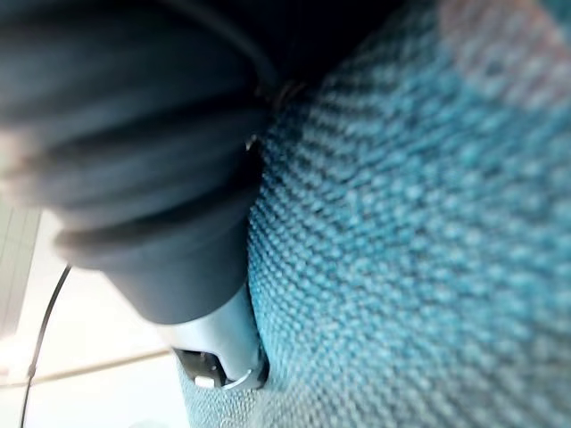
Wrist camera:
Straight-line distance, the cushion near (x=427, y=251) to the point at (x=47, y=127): seven centimetres.
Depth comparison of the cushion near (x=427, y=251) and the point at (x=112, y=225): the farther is the point at (x=112, y=225).
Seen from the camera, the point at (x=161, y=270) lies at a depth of six centimetres.
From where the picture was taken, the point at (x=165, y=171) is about six centimetres away.
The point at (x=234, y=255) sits seven centimetres from the camera.
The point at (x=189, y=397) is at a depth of thirteen centimetres.
